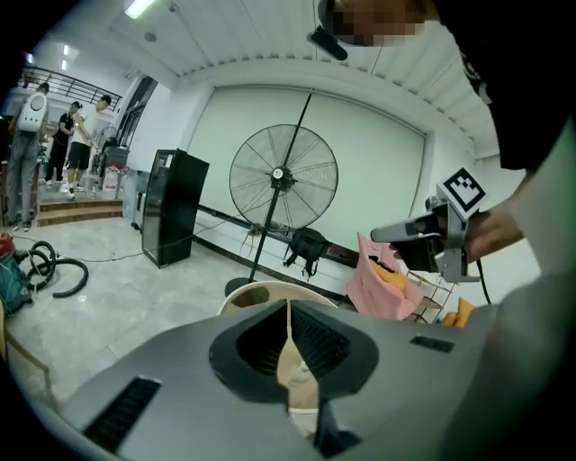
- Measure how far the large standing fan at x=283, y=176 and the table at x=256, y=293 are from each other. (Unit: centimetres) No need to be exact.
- 76cm or so.
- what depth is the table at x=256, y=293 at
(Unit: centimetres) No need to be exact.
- I'd say 66cm.
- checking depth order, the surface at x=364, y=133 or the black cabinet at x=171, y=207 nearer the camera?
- Should be the black cabinet at x=171, y=207.
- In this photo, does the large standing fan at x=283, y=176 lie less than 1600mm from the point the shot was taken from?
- yes
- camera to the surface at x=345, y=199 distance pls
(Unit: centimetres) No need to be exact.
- The camera is 160cm from the surface at x=345, y=199.
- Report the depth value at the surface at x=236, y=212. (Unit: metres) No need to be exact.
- 1.83m from the camera.
